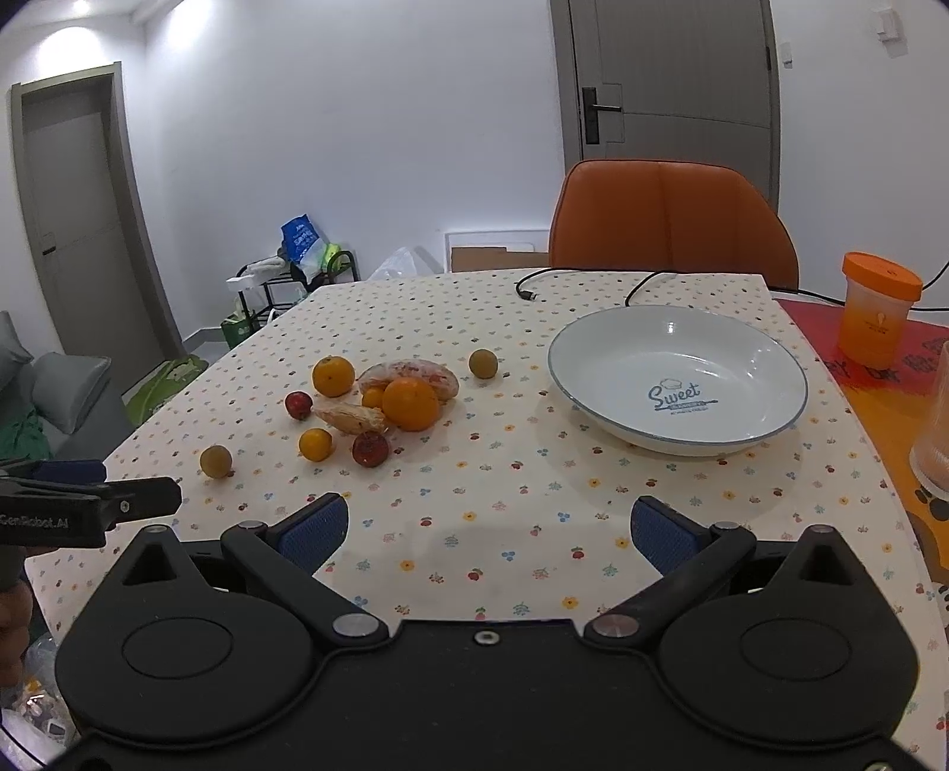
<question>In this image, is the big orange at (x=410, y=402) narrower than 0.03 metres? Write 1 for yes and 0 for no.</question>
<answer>0</answer>
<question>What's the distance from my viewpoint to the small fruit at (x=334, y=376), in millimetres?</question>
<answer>379 millimetres</answer>
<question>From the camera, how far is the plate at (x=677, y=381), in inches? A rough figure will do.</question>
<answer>14 inches</answer>
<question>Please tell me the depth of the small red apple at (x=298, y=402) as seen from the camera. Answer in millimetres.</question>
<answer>359 millimetres</answer>
